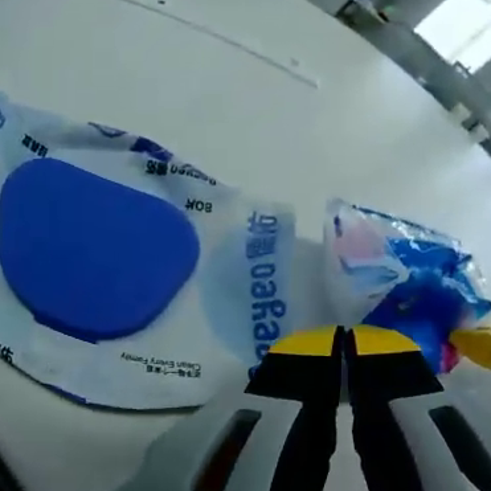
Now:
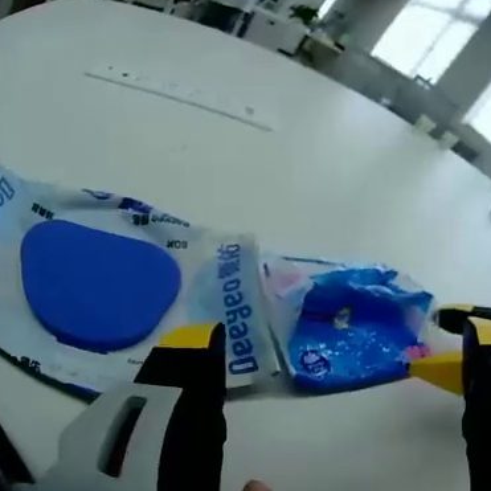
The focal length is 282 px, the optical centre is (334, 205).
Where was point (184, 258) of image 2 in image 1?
[206, 225]
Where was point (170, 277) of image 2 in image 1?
[185, 248]
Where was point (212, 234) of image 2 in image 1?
[243, 198]
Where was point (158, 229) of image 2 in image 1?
[177, 183]
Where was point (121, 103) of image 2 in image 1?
[152, 32]
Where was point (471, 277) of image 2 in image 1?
[489, 283]
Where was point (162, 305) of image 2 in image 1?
[172, 285]
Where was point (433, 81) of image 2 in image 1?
[472, 70]
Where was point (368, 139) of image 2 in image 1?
[408, 116]
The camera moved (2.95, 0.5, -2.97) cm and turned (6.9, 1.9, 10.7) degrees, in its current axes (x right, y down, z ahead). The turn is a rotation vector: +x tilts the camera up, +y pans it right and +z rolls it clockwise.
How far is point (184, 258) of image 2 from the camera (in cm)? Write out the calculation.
In image 1: (206, 225)
Lens distortion: too large to triangulate
Depth ≈ 15.7 cm
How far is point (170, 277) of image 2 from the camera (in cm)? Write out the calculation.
In image 1: (185, 248)
Lens distortion: too large to triangulate
Depth ≈ 14.0 cm
